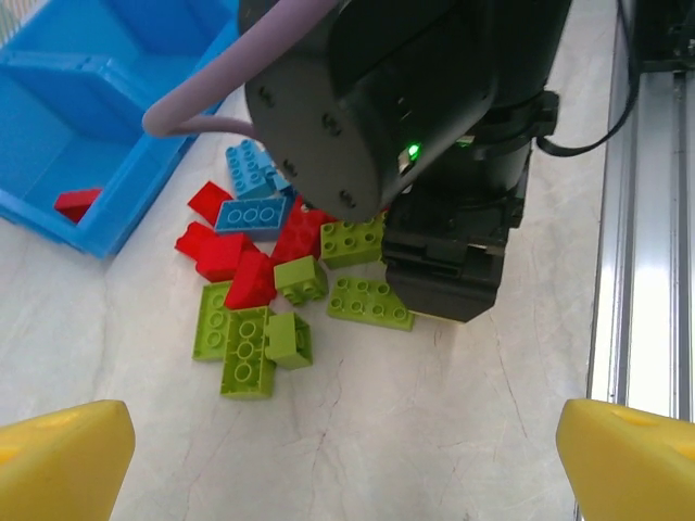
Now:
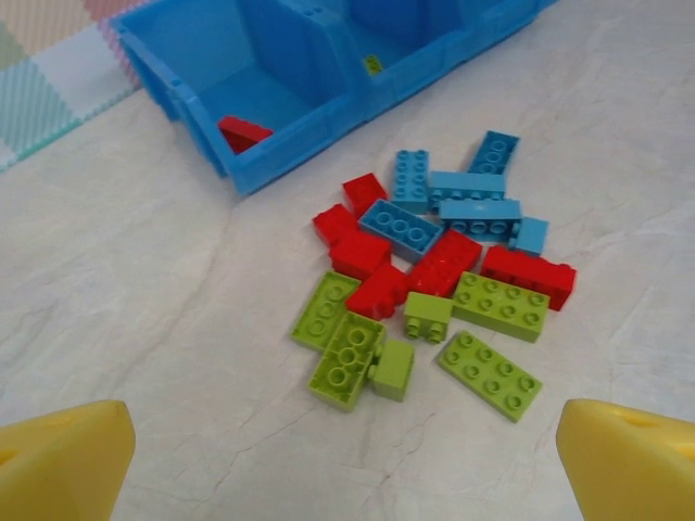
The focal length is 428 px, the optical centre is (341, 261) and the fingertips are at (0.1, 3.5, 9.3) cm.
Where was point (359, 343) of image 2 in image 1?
[251, 333]
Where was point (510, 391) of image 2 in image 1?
[394, 306]
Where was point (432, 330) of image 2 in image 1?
[306, 289]
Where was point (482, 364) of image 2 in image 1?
[363, 296]
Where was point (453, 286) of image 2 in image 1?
[316, 242]
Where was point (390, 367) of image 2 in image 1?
[280, 340]
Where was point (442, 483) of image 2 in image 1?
[371, 414]
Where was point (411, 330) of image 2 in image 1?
[292, 299]
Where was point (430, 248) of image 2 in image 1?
[282, 219]
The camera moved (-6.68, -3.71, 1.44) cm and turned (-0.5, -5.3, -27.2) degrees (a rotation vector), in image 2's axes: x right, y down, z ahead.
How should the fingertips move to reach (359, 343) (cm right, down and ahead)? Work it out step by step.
Match in image 1: (251, 333)
Lens distortion: small
With the camera's turn undone = (251, 333) rotated by (0.5, 5.3, 27.2) degrees = (269, 289)
Parallax in x = 269 - 359 = -90 px
Pixels from centre = 269 - 341 = -72 px
Depth = (focal length · move right - pixels from centre · move ahead) / parallax = (428 · (-6.68) - (-72) · 1.44) / (-90) = (-2859.04 - (-103.68)) / (-90) = -2755.36 / (-90) = 30.6 cm
Right of the camera = (x - centre x) · depth / focal length = (359 - 341) · 30.6 / 428 = 1.3 cm
Down from the camera = (y - centre y) · depth / focal length = (343 - 261) · 30.6 / 428 = 5.9 cm
From the fingertips = (right, down, depth) - fingertips = (1.3, 5.9, 30.6) - (0.1, 3.5, 9.3) = (1.2, 2.4, 21.3) cm
Between the fingers? no
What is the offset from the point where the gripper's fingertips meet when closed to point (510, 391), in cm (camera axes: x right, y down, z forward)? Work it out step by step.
Match in image 1: (394, 306)
Lens distortion: small
With the camera's turn undone = (394, 306) rotated by (0.5, 5.3, 27.2) degrees = (407, 332)
Parallax in x = 407 - 510 = -103 px
Pixels from centre = 407 - 341 = 66 px
Depth = (focal length · move right - pixels from centre · move ahead) / parallax = (428 · (-6.68) - 66 · 1.44) / (-103) = (-2859.04 - 95.04) / (-103) = -2954.08 / (-103) = 28.7 cm
Right of the camera ≈ 11.5 cm
Down from the camera ≈ 8.8 cm
From the fingertips = (right, down, depth) - fingertips = (11.5, 8.8, 28.7) - (0.1, 3.5, 9.3) = (11.4, 5.3, 19.4) cm
Between the fingers? no
